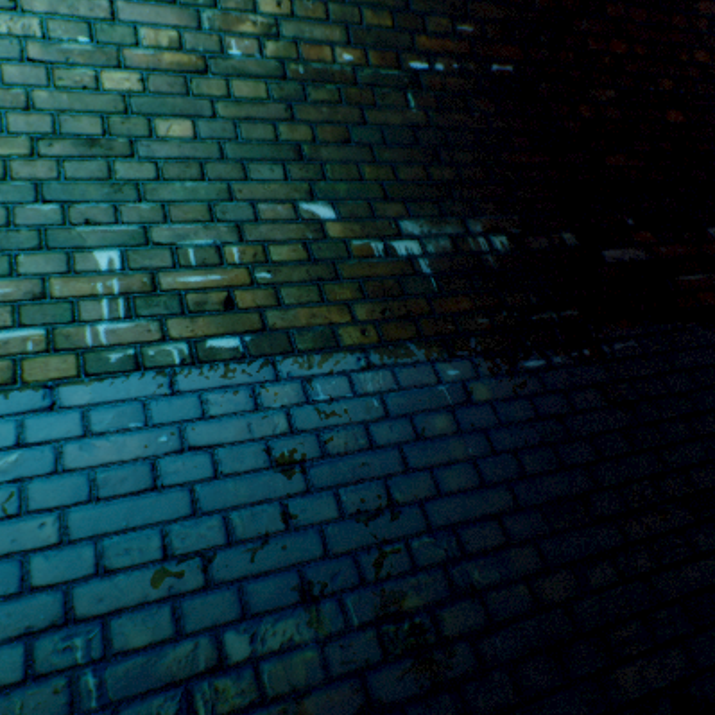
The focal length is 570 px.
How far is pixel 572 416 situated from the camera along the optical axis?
2.01m

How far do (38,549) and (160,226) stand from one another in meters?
1.08

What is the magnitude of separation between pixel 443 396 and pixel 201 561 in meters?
0.92

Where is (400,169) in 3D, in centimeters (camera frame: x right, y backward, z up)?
(18, -242, 78)

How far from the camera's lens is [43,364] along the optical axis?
62.9 inches

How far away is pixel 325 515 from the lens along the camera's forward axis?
1.58m

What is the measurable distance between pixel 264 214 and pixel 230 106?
49 cm

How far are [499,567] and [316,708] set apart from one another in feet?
2.06

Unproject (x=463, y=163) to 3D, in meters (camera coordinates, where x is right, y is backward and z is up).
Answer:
(0.47, -2.55, 0.85)

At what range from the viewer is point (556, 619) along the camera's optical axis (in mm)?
1583

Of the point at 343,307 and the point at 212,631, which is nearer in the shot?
the point at 212,631

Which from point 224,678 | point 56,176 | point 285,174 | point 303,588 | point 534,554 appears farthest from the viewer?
point 285,174

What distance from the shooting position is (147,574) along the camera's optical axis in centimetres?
138

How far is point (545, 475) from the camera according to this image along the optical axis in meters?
1.85

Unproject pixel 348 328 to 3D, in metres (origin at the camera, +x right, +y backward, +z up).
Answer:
(-0.03, -1.96, 0.10)

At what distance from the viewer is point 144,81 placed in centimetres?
214

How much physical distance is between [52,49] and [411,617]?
7.25ft

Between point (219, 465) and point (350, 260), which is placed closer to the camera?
point (219, 465)

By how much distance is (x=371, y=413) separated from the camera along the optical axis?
1.80 m

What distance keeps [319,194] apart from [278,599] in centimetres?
148

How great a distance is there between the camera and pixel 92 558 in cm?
136

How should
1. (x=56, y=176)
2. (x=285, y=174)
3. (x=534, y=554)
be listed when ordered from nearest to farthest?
(x=534, y=554), (x=56, y=176), (x=285, y=174)

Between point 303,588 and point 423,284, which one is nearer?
point 303,588
